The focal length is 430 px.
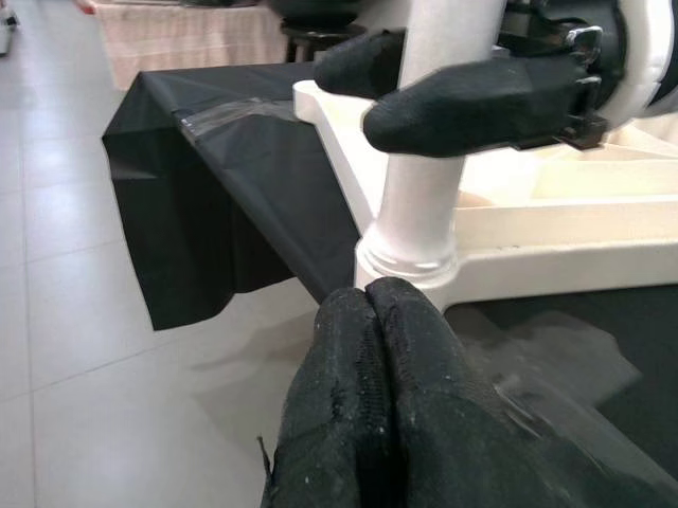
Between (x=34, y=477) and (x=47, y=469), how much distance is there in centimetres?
2.0

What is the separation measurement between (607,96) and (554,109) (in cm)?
3.0

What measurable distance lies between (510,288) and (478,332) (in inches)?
1.33

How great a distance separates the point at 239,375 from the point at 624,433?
81.9 centimetres

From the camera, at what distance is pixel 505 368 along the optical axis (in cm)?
20.1

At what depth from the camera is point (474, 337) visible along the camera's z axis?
21.4cm

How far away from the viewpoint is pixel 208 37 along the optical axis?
1102 mm

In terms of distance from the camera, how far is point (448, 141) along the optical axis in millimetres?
123

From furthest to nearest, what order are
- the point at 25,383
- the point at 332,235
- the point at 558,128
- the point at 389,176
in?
the point at 25,383, the point at 332,235, the point at 389,176, the point at 558,128

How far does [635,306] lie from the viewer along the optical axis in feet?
0.786

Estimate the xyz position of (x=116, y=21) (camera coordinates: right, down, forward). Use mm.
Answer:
(-533, -557, 961)

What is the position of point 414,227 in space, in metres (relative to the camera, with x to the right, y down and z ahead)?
(0.031, -0.015, 0.191)

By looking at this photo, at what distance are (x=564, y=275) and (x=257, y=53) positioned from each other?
120.1 cm

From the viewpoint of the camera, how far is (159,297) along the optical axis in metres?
0.763

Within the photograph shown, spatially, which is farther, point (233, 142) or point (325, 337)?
point (233, 142)

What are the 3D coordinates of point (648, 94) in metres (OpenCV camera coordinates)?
(0.101, -0.056, 0.140)

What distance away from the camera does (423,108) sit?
0.116 meters

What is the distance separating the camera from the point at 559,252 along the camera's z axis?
224 mm

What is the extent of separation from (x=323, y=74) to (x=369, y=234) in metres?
0.081

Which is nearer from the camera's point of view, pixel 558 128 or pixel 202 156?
pixel 558 128

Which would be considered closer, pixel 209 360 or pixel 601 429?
pixel 601 429

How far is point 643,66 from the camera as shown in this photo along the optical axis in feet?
0.442

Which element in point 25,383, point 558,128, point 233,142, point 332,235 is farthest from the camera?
point 25,383
